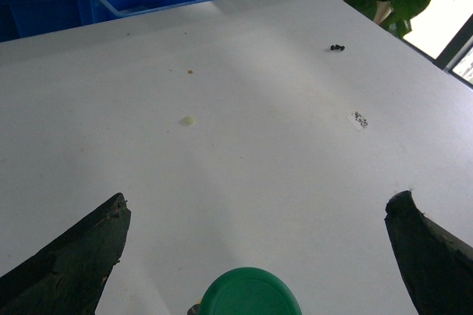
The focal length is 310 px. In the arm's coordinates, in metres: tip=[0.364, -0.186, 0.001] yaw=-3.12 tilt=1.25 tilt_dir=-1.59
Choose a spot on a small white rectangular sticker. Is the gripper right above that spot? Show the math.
Small white rectangular sticker: at (358, 118)
Going straight down, the gripper lands at: (214, 309)
Gap right in the picture ~ 0.161 m
Gap up in the picture ~ 0.210 m
Picture right, in the arm's axes = (cos(yaw), sin(yaw)) = (cos(-3.12), sin(-3.12)) = (-1.000, -0.022)
Picture up, in the arm's axes = (-sin(yaw), cos(yaw)) = (0.022, -1.000)
Move = gap right * picture right + gap up * picture up = 0.161 * (-1.000, -0.022) + 0.210 * (0.022, -1.000) = (-0.156, -0.214) m
Goal = tip + move = (0.364, -0.186) + (-0.156, -0.214) = (0.208, -0.400) m
Distance to move = sqrt((-0.156)**2 + (-0.214)**2) = 0.265 m
Lined up (within 0.02 m)? 0.265 >= 0.02, so no
